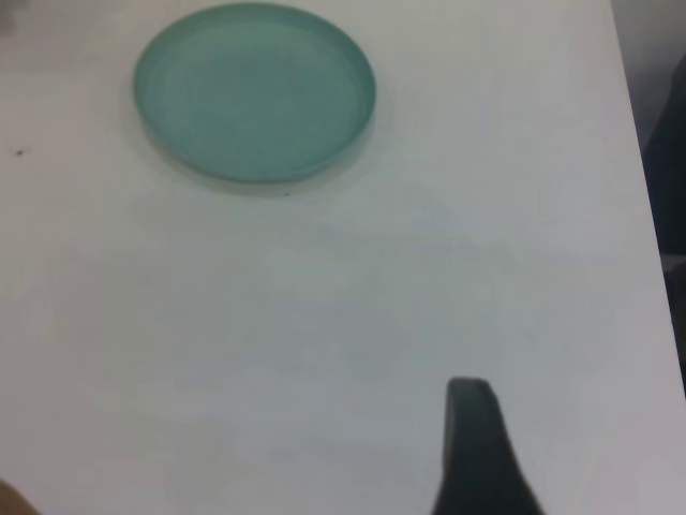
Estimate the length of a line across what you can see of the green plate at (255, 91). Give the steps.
True size ≈ 20.6 cm
Edges: (134, 92), (374, 92)
Size in the image = 374 − 134 = 240 px
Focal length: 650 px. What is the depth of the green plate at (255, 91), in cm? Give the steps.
Distance = focal length × true size / size in the image = 650 × 20.6 / 240 = 55.8 cm
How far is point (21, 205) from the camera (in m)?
0.50
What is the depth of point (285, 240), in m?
0.51
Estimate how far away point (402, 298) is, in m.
0.49
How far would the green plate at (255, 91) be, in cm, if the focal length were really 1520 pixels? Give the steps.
Distance = focal length × true size / size in the image = 1520 × 20.6 / 240 = 130.5 cm
